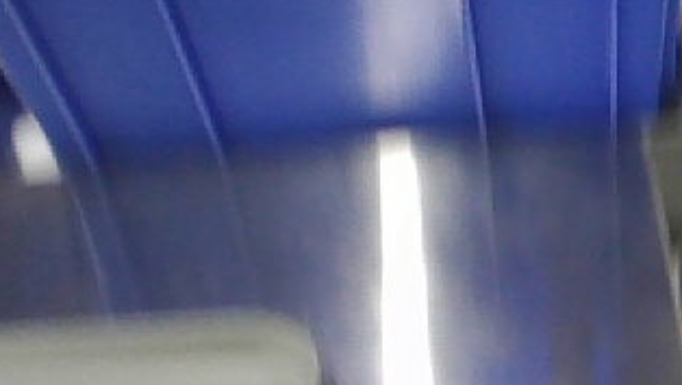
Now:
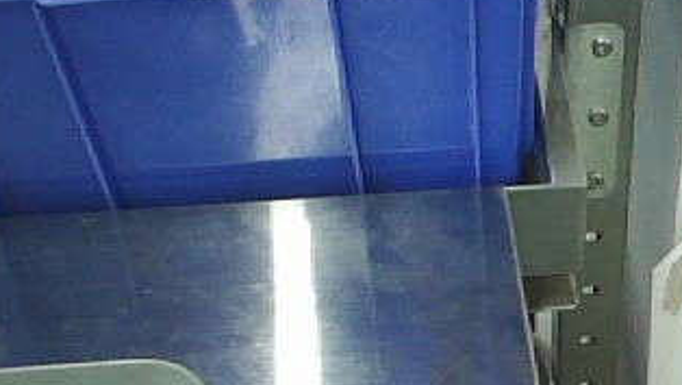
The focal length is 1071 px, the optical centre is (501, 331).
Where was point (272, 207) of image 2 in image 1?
[386, 153]
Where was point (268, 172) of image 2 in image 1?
[381, 108]
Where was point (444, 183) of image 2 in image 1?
[573, 120]
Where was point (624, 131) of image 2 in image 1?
out of view
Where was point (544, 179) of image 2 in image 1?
out of view
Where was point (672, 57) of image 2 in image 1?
out of view
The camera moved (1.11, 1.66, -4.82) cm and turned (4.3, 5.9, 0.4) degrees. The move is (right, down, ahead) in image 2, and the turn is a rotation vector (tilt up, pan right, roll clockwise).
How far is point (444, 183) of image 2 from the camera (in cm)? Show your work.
Match in image 1: (573, 120)
Lens distortion: small
With the camera's turn undone = (573, 120) rotated by (-4.3, -5.9, -0.4) degrees = (461, 203)
Parallax in y = 203 - 183 = 20 px
Pixels from centre = 203 - 331 = -128 px
Depth = (focal length * move down - pixels from centre * move ahead) / parallax = (1071 * 1.66 - (-128) * (-4.82)) / 20 = (1777.86 - 616.96) / 20 = 1160.9 / 20 = 58.0 cm
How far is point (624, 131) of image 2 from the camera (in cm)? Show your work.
Match in image 1: out of view, so can't triangulate
Depth by eye ≈ 74.1 cm
